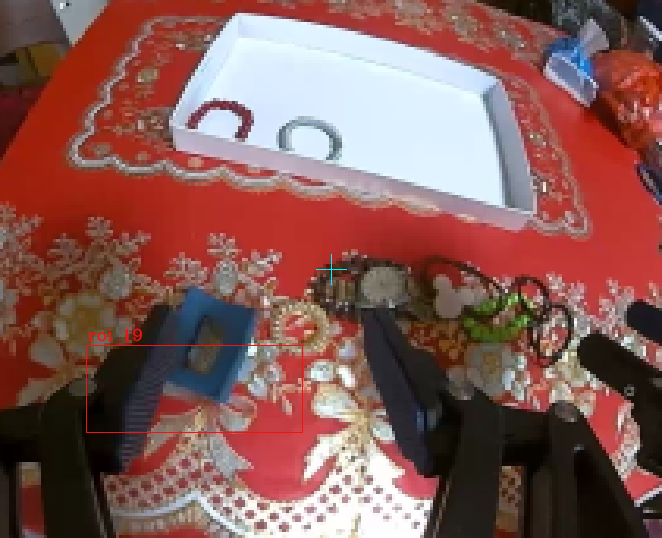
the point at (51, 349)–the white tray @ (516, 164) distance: 456 millimeters
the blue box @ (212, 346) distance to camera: 239 millimeters
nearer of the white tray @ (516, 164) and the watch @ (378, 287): the watch
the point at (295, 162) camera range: 305 millimeters
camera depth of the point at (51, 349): 221 millimeters
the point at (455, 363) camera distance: 283 millimeters
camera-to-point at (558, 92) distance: 507 millimeters
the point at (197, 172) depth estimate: 307 millimeters
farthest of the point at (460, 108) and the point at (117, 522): the point at (460, 108)
